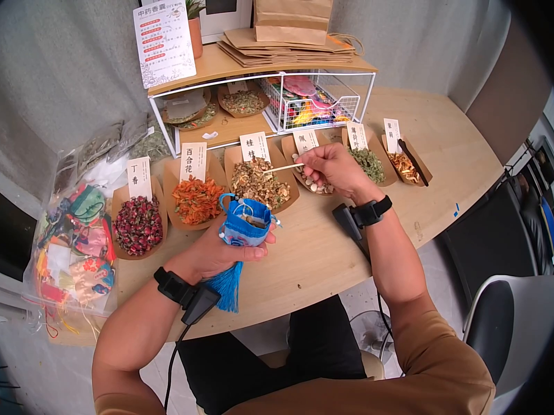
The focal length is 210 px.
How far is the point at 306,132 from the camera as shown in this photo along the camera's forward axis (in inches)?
18.33

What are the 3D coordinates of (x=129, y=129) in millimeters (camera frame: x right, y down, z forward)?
(-353, -194, 400)

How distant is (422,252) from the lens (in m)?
1.155

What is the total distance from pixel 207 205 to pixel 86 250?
0.889ft

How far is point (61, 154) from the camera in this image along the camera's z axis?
38.8 centimetres

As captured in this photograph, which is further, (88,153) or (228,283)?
(88,153)

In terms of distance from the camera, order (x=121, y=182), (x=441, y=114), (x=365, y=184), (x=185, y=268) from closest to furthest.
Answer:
(x=185, y=268) < (x=365, y=184) < (x=121, y=182) < (x=441, y=114)

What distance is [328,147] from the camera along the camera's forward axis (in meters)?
0.345

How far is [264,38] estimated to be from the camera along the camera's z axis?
13.15 inches

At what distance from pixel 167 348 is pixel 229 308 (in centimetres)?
73.1

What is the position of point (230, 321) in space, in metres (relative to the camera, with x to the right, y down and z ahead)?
(-0.070, 0.183, 0.300)

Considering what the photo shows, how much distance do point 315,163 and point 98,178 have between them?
498 millimetres

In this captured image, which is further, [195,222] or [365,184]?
[195,222]

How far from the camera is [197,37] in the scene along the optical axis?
1.019 ft

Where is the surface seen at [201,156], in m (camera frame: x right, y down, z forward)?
(-0.154, -0.107, 0.412)

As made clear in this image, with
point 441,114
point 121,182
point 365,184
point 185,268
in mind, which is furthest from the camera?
point 441,114

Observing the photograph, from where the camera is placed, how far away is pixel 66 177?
34.4 centimetres

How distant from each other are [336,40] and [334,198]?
386mm

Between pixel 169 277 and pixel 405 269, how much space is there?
14.60 inches

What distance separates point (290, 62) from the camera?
33.9cm

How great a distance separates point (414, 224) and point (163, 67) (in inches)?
23.95

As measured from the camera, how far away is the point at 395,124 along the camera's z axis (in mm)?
507
